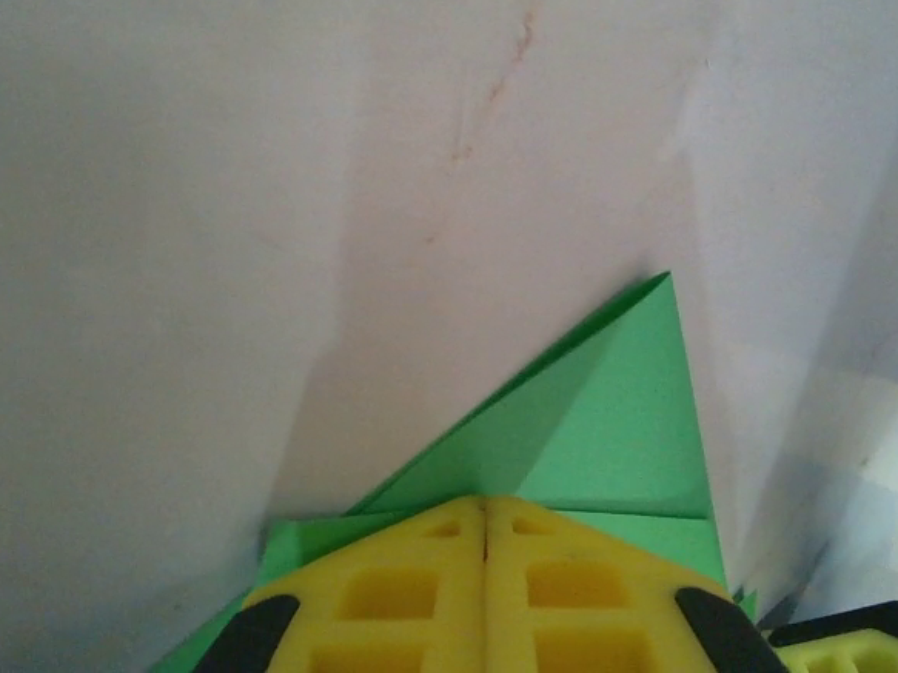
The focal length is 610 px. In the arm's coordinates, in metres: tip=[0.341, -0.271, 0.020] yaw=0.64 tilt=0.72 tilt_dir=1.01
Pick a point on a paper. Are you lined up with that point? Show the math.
Paper: pixel (615, 428)
Spot straight below the gripper: (479, 522)
Gap right in the picture ≈ 0.030 m
Gap up in the picture ≈ 0.008 m
Picture right, in the arm's axes = (cos(yaw), sin(yaw)) = (cos(0.64), sin(0.64)) = (0.802, 0.597)
Picture up, in the arm's axes = (-sin(yaw), cos(yaw)) = (-0.597, 0.802)
Move = gap right * picture right + gap up * picture up = 0.030 * (0.802, 0.597) + 0.008 * (-0.597, 0.802) = (0.019, 0.024) m
New position = tip + move = (0.341, -0.271) + (0.019, 0.024) = (0.360, -0.247) m
Length of the move = sqrt(0.019^2 + 0.024^2) = 0.031 m
Lined up (within 0.02 m)? 0.031 >= 0.02, so no
